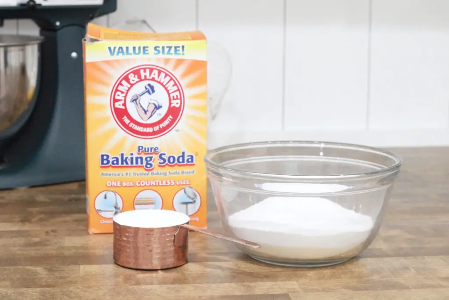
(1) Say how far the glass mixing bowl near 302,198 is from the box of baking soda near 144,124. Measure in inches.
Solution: 8.3 inches.
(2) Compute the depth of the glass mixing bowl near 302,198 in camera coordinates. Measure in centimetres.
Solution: 104.8 centimetres.
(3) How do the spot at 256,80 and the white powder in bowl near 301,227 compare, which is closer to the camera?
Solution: The white powder in bowl near 301,227.
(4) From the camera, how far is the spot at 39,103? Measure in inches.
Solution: 56.5 inches.
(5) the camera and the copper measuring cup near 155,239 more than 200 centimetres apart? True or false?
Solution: False.
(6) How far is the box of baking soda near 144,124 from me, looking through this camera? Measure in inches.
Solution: 45.5 inches.
